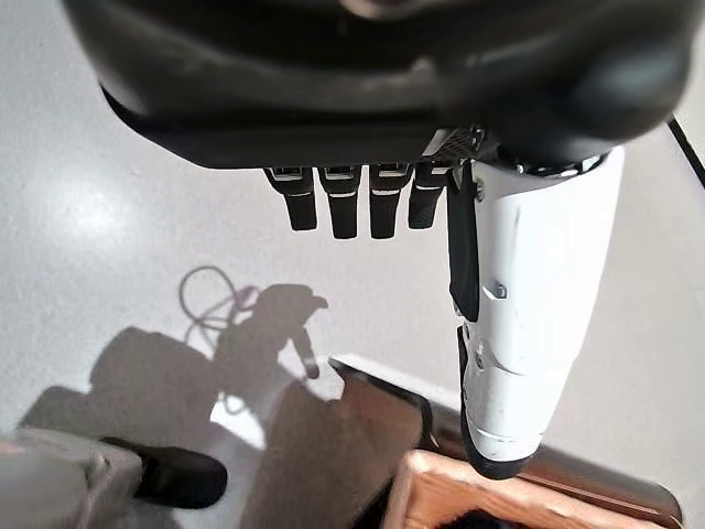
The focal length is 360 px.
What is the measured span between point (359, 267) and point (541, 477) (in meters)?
0.41

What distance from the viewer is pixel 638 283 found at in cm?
86.7

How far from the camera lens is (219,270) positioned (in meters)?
0.53

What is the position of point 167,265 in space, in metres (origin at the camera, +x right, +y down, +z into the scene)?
(-0.282, 0.008, 0.508)

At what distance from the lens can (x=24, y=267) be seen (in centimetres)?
45.2

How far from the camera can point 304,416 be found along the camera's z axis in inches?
19.85

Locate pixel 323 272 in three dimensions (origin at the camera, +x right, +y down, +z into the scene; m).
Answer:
(-0.068, 0.022, 0.589)

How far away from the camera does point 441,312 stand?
2.106 ft

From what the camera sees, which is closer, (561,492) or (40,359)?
(561,492)

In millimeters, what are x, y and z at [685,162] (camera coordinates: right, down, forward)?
(1001, -302, 1097)

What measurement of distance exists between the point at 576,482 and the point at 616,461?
1.944 ft

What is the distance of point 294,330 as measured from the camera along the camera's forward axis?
1.777 feet

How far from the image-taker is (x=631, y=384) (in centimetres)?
76.6

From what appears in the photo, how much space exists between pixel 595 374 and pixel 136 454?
815 millimetres

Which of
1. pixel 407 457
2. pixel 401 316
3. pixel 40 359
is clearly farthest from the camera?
pixel 401 316

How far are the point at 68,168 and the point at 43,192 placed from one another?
0.05 metres

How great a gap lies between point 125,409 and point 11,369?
0.445ft

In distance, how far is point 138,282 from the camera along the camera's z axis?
0.49 m

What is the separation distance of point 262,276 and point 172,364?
170 millimetres

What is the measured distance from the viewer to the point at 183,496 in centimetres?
40.2

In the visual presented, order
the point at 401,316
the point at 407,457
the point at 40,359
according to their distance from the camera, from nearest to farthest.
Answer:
the point at 407,457, the point at 40,359, the point at 401,316

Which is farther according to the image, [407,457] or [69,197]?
[69,197]

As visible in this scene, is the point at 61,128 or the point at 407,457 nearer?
the point at 407,457
